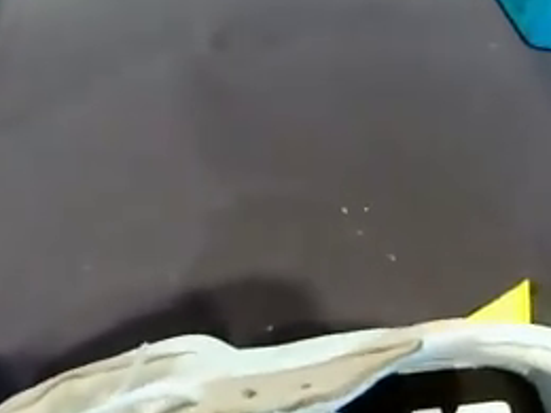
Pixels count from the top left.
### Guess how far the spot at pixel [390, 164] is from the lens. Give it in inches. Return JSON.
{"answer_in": 9.3}

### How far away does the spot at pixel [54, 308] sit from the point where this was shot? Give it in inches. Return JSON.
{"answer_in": 8.4}

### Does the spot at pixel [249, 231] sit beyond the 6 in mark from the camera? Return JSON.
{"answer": true}

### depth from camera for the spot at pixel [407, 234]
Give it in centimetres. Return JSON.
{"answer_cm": 22.1}

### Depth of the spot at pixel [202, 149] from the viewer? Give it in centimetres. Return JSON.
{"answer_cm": 24.6}

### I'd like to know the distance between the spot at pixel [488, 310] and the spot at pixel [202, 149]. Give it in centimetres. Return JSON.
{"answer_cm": 16.4}

